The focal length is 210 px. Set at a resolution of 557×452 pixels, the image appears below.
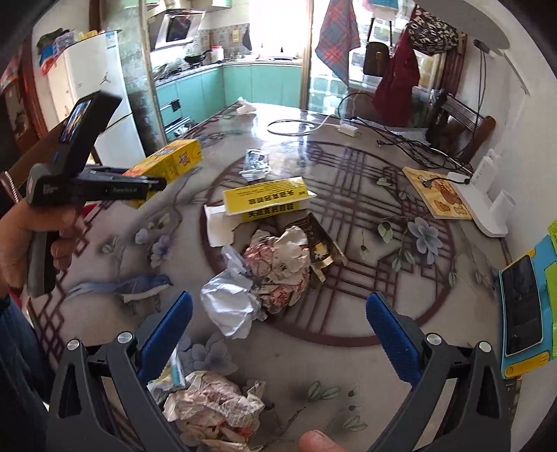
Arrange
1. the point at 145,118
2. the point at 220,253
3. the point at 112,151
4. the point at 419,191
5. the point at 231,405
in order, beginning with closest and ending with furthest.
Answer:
the point at 231,405
the point at 220,253
the point at 419,191
the point at 112,151
the point at 145,118

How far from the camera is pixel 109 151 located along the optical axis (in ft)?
3.971

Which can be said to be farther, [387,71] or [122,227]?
[387,71]

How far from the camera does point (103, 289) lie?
8.55 inches

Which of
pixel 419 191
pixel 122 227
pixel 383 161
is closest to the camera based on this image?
pixel 122 227

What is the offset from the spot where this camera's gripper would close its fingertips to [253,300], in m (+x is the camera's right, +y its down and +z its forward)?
(-0.024, 0.023, 0.056)

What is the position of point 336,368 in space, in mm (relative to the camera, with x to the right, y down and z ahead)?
(57, 133, 179)

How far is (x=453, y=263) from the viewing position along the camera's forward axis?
0.834ft

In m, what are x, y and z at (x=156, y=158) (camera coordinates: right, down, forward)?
(-0.162, -0.101, 0.236)

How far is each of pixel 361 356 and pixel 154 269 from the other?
0.885 feet

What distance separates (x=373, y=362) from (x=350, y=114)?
1.146 m

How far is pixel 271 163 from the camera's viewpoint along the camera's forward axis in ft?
1.298

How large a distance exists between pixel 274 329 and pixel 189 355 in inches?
3.74

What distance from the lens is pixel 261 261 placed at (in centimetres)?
19.8

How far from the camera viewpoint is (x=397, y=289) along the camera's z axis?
23.3 centimetres

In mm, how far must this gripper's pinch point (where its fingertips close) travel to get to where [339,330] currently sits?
117

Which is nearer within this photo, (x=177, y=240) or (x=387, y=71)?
(x=177, y=240)

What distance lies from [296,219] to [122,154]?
1.835 metres

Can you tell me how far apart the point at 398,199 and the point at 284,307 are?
0.918 ft

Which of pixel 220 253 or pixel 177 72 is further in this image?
pixel 177 72

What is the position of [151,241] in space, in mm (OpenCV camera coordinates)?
(-187, 10, 273)

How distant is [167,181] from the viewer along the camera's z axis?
24.0cm

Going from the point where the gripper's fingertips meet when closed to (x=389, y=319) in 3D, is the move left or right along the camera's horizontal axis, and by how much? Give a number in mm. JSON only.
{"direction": "right", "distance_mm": 49}

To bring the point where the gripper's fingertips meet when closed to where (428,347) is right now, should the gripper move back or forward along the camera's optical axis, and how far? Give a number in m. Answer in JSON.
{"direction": "back", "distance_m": 0.072}

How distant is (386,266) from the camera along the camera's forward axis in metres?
0.255

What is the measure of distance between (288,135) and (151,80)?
61.93 inches

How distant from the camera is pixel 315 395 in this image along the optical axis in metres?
0.161
